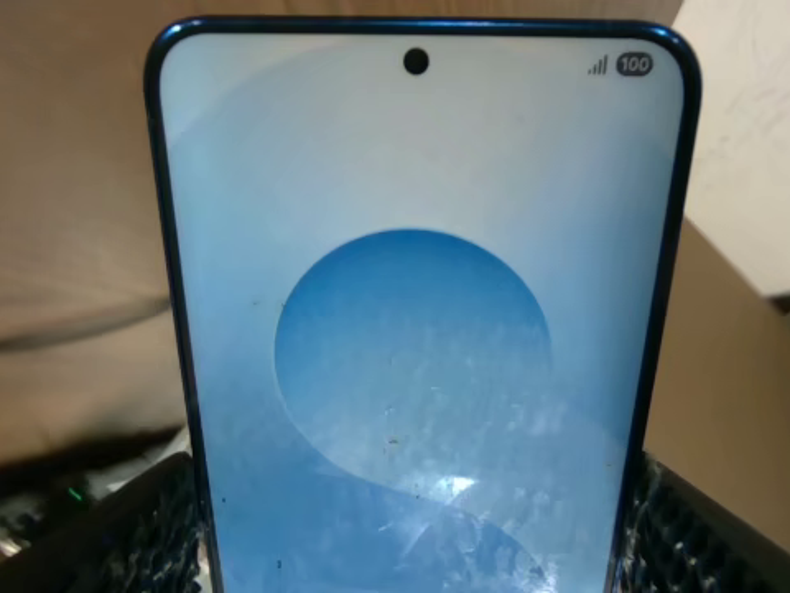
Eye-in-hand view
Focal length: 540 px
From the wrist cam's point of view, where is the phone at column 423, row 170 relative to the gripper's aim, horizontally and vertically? right by 0.0 inches; up by 2.2 inches
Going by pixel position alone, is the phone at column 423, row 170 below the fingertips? no
